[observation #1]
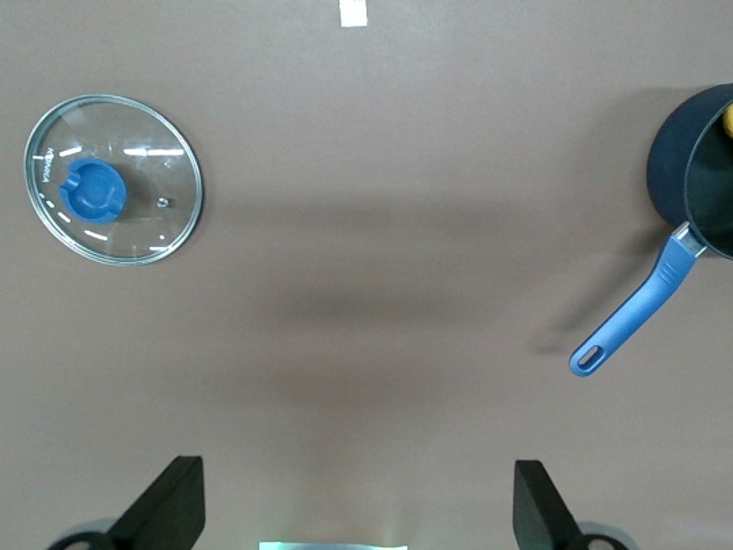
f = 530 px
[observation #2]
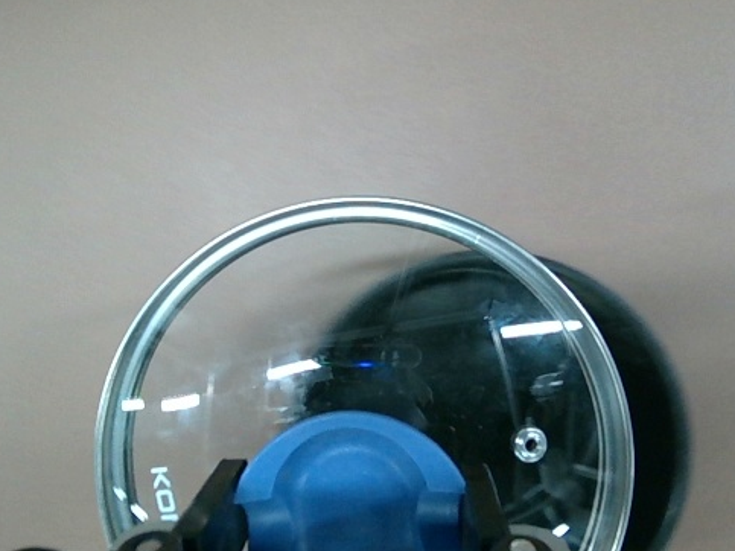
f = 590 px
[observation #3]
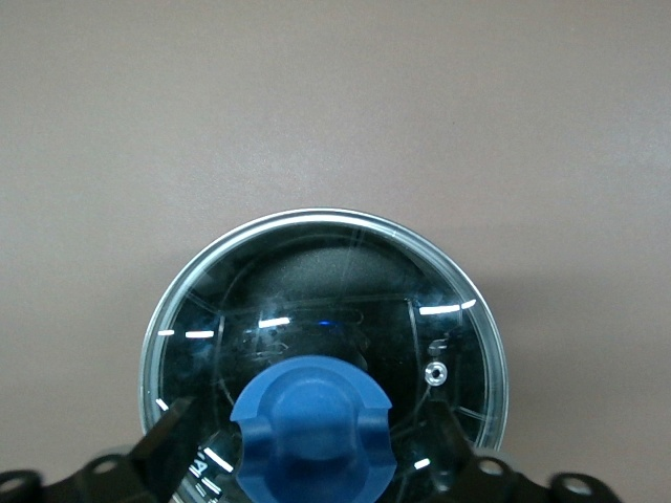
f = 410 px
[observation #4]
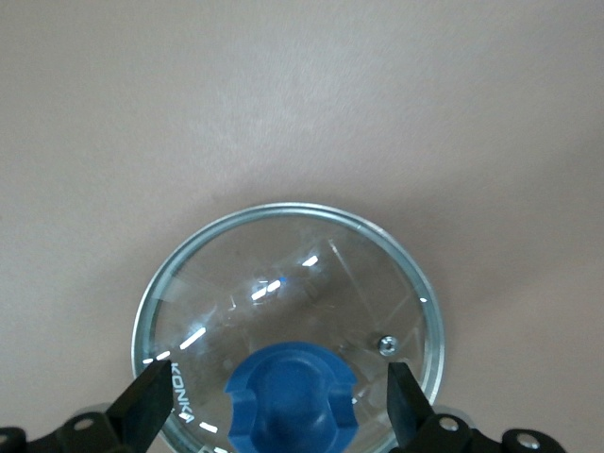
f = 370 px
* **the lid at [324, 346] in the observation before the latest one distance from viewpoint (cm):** 20.6
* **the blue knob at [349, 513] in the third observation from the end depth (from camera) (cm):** 13.9
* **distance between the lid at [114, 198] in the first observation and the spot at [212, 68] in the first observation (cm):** 15.3
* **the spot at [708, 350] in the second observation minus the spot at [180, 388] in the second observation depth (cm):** 11.0
